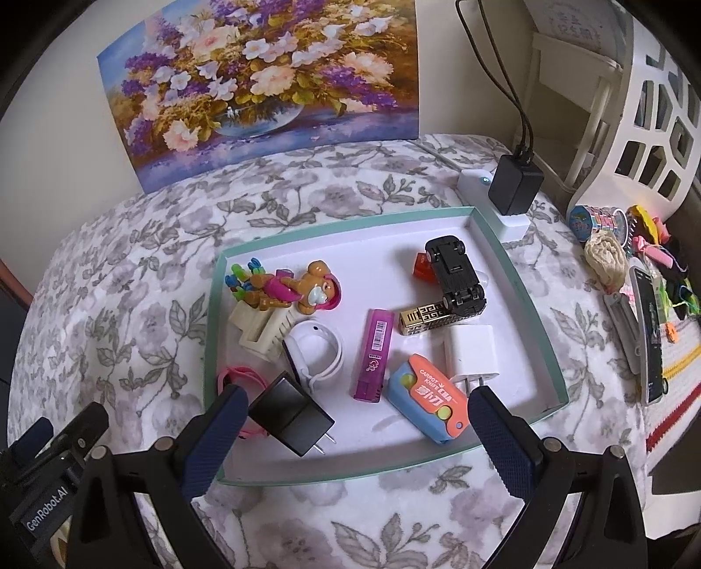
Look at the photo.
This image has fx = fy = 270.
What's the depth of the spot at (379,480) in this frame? Estimated at 6.9 in.
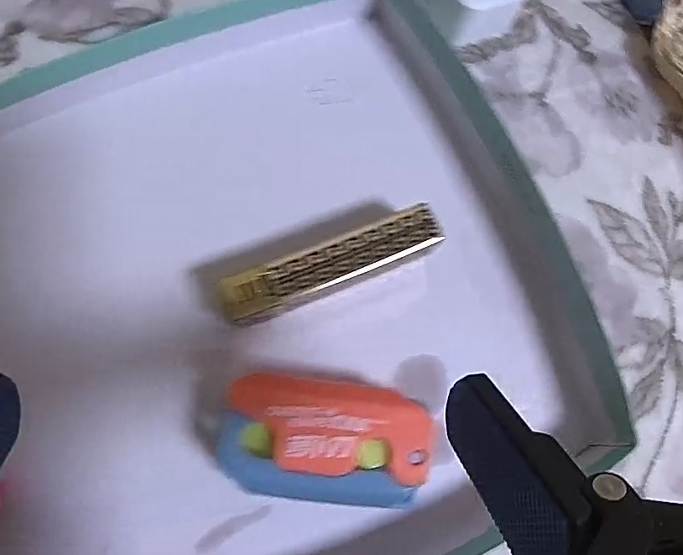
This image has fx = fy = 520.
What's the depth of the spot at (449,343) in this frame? Estimated at 7.8 in.
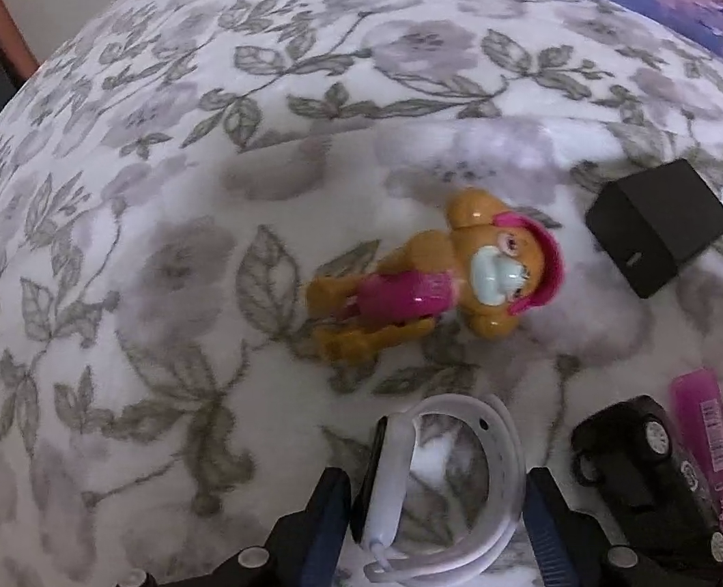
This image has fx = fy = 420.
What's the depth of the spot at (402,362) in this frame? Estimated at 5.6 in.
